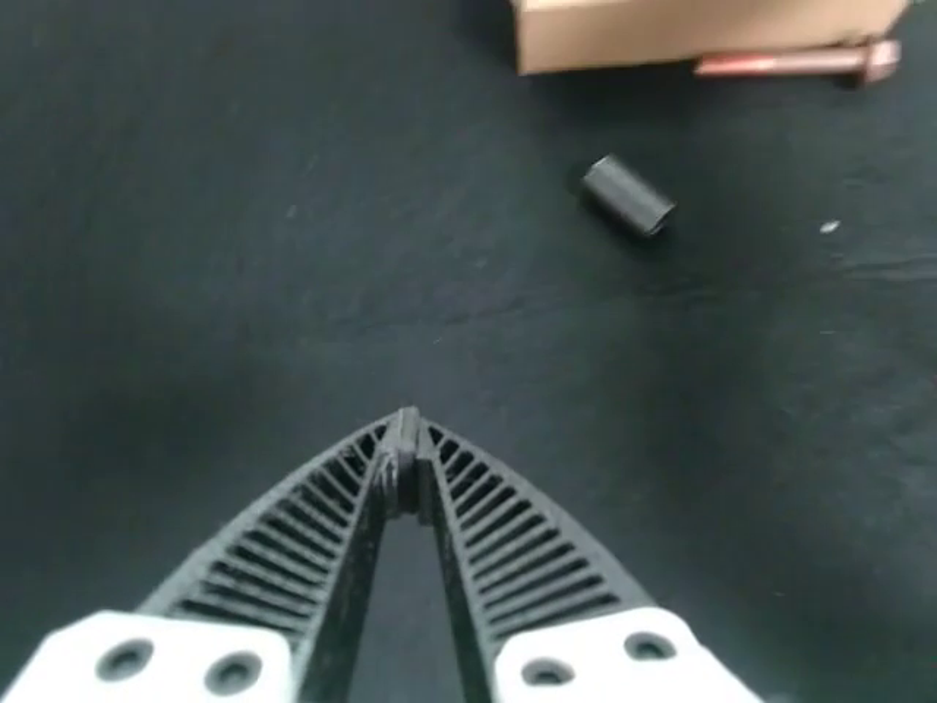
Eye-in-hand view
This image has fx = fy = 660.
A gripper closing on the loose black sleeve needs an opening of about 1.8cm.
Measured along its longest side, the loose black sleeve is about 3.7cm.
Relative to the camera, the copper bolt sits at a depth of 27.2cm.
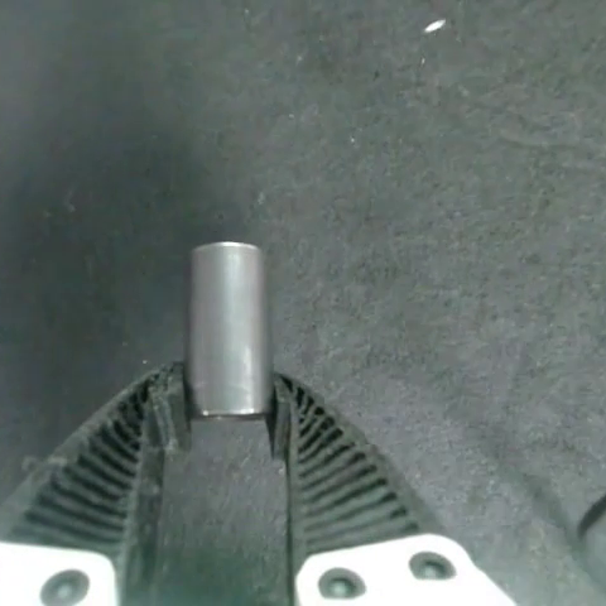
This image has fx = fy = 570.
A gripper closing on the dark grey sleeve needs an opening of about 1.8cm.
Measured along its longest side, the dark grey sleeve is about 3.9cm.
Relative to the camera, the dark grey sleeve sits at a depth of 12.5cm.
